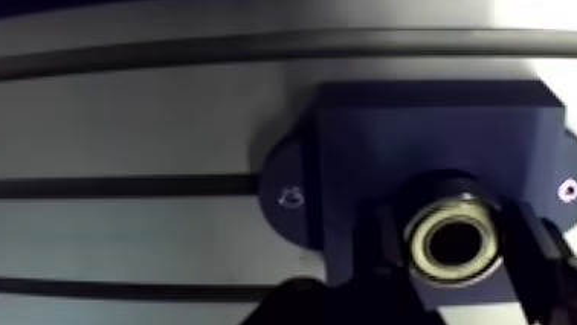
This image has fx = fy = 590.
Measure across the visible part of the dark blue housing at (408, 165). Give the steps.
Actual size ≈ 10.4 cm
Edge pixels: (258, 199), (568, 129)
Apparent size = √((568 − 258)² + (199 − 129)²) = 318 px
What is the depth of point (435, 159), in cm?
17.6
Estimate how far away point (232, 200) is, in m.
0.21
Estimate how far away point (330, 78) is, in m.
0.19
